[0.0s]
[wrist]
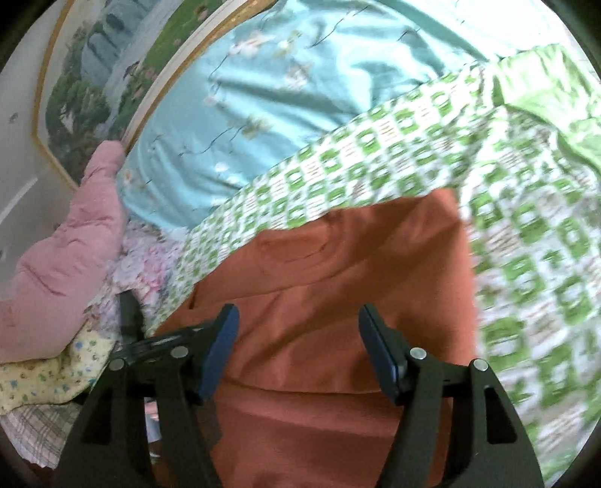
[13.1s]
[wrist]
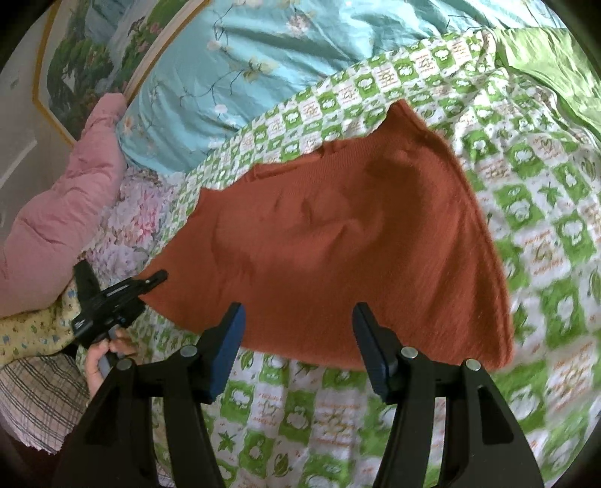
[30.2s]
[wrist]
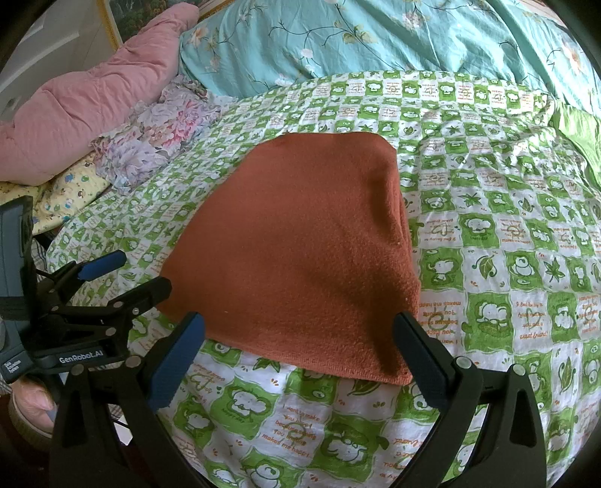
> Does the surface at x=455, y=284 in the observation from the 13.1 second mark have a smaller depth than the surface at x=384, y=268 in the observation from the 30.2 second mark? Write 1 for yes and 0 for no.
1
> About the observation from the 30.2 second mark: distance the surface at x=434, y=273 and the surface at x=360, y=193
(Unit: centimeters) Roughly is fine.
10 centimeters
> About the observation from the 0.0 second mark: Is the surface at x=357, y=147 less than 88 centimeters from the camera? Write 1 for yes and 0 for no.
1
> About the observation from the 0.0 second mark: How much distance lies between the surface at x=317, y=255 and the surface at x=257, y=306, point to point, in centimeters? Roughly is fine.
12 centimeters
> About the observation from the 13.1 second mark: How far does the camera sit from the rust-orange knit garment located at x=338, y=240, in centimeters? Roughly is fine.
21 centimeters
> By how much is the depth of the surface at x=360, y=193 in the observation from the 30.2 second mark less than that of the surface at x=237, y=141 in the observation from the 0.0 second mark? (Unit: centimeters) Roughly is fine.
24 centimeters
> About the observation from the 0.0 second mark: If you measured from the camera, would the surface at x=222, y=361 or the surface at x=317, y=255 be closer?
the surface at x=222, y=361
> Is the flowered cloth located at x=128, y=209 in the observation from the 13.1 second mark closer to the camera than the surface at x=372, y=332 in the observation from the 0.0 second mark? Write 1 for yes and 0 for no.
0
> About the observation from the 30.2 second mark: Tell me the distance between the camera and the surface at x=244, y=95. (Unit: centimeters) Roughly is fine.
58 centimeters
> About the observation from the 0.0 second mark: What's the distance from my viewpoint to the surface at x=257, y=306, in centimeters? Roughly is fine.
30 centimeters
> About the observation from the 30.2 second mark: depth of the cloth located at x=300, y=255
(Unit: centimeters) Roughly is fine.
18 centimeters
